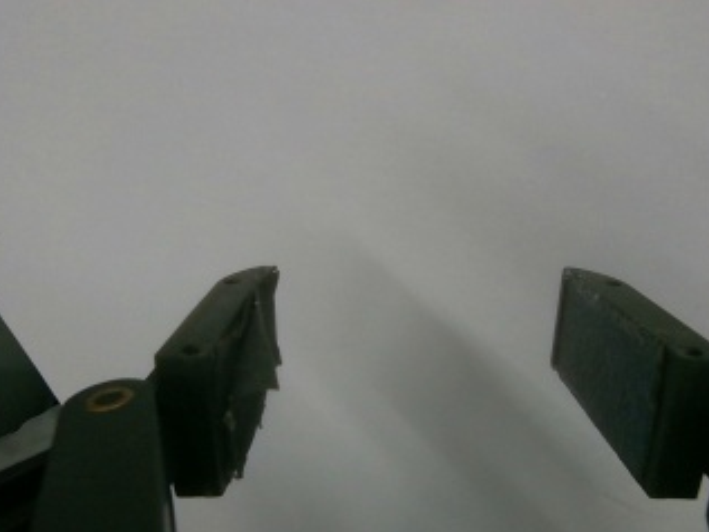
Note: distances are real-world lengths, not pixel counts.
The estimated distance from pixel (x=473, y=177) to pixel (x=401, y=166) is 2.4cm.
The range from the camera to pixel (x=327, y=90) is 17.3cm.
Of pixel (x=276, y=83) and pixel (x=672, y=253), the one with the larger depth is pixel (x=276, y=83).
Pixel (x=473, y=177) has a depth from the camera of 15.6cm.
Going straight from pixel (x=175, y=242) to pixel (x=276, y=83) covers 6.7cm.
Relative to the camera, pixel (x=276, y=79) sits at a depth of 17.7cm.
The camera's distance to pixel (x=401, y=166) comes out to 16.0cm.
Measured in 3D, the distance from pixel (x=672, y=253) to pixel (x=327, y=90) is 12.4cm.
